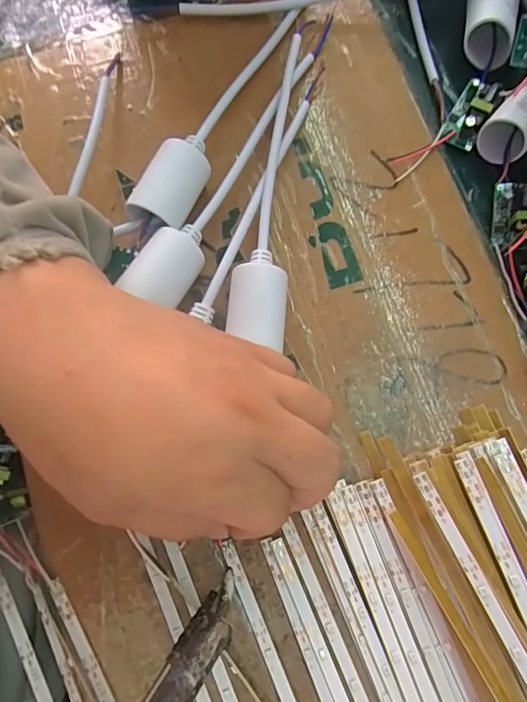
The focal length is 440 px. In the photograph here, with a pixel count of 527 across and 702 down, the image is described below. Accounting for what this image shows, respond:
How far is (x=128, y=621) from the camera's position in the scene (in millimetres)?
201

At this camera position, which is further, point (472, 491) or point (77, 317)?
point (472, 491)

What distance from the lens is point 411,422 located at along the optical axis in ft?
0.715

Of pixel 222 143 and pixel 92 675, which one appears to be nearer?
pixel 92 675

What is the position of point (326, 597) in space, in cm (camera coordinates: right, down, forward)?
(3.0, 11.5, 20.0)

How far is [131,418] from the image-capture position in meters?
0.139

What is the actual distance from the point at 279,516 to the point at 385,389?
0.089 meters

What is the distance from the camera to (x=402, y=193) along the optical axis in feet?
0.808

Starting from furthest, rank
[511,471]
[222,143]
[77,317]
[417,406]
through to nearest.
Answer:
[222,143]
[417,406]
[511,471]
[77,317]

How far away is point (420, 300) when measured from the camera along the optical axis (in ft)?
0.762

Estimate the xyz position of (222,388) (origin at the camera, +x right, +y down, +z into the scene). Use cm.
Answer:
(-1.4, 1.3, 15.4)

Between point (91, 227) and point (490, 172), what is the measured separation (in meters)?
0.216

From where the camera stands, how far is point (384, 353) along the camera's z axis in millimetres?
227

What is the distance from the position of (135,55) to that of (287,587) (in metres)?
0.308

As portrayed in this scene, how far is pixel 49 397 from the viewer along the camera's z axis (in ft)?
0.453

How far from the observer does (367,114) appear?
0.849 feet

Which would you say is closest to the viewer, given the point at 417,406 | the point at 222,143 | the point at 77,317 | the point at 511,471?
the point at 77,317

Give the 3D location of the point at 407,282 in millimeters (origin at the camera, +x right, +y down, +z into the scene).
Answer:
(77, -36, 235)

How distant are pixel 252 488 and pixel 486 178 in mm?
218

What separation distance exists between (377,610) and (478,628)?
4.2 centimetres

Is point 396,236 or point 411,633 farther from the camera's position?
point 396,236

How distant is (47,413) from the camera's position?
0.452ft

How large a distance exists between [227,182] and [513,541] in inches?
8.58
